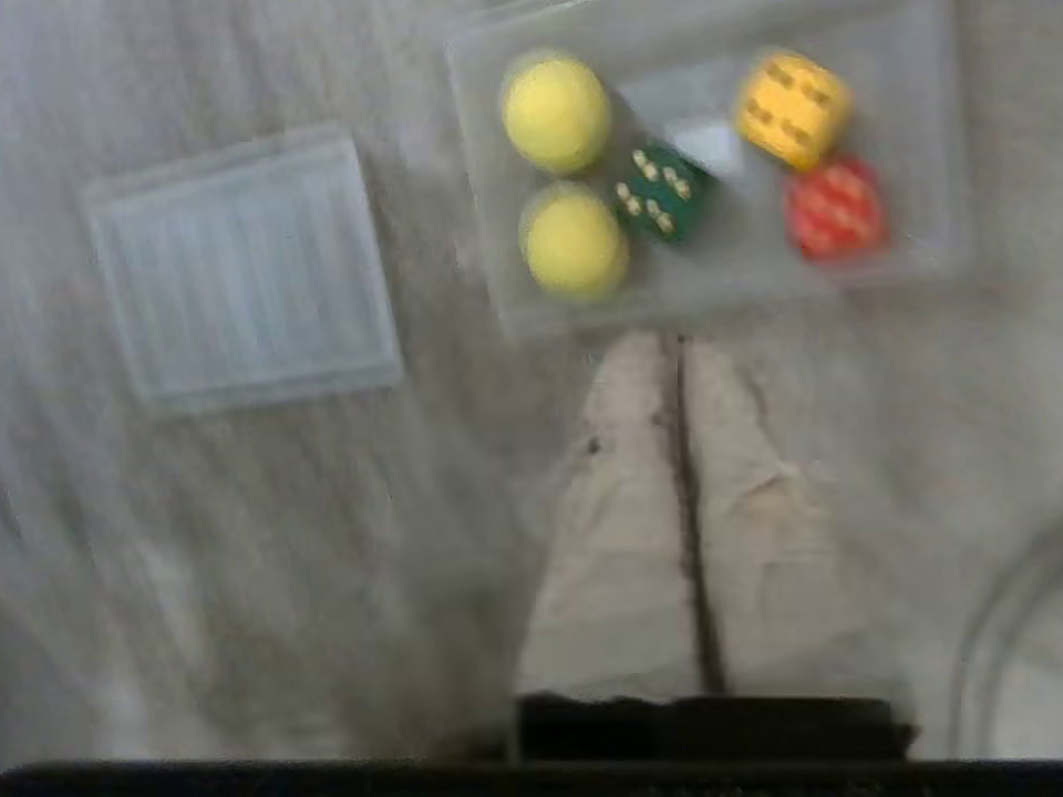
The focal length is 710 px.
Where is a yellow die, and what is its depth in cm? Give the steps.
Position in the image: (796, 103)
Endpoints: (749, 81), (837, 136)
Apparent span = sqrt((837 - 749)^2 + (136 - 81)^2) = 104 px
True span ≈ 5.7 cm
Distance from the camera = focal length * true span / apparent span = 710 * 5.7 / 104 = 38.9 cm
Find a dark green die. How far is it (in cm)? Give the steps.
Position in the image: (663, 189)
Endpoints: (642, 230), (682, 155)
Apparent span = sqrt((682 - 642)^2 + (230 - 155)^2) = 85 px
True span ≈ 4.7 cm
Distance from the camera = focal length * true span / apparent span = 710 * 4.7 / 85 = 39.3 cm
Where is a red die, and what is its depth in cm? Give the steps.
Position in the image: (835, 200)
Endpoints: (823, 165), (846, 255)
Apparent span = sqrt((846 - 823)^2 + (255 - 165)^2) = 93 px
True span ≈ 4.9 cm
Distance from the camera = focal length * true span / apparent span = 710 * 4.9 / 93 = 37.4 cm
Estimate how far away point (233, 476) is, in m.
0.617
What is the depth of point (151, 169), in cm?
57.9
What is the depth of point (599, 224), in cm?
42.7
